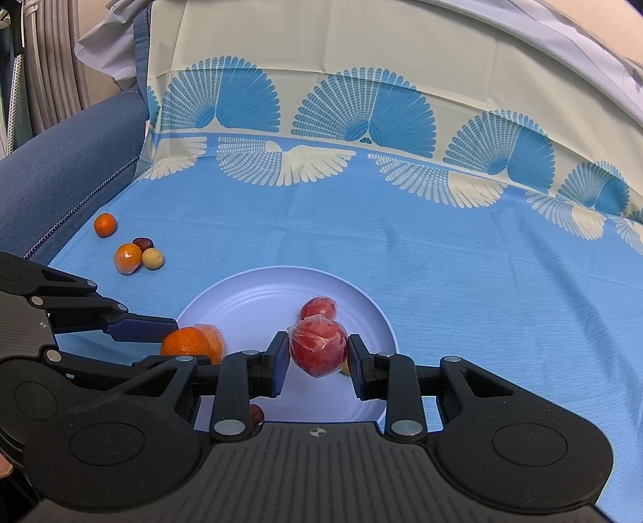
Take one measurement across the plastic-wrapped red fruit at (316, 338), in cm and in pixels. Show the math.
Real span ~ 2.9 cm
Opposite edges: (309, 316), (328, 374)
Span in the image = sqrt((328 - 309)**2 + (374 - 316)**2) = 61 px
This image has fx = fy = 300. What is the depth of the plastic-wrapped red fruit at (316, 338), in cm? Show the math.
Distance from the camera = focal length * real span / span in the image = 300 * 2.9 / 61 = 14.3 cm
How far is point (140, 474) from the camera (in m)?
0.037
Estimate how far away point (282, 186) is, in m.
0.473
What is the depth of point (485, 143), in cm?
50.3
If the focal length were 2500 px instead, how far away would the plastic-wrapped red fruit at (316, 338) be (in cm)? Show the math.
Distance from the camera = focal length * real span / span in the image = 2500 * 2.9 / 61 = 118.9 cm
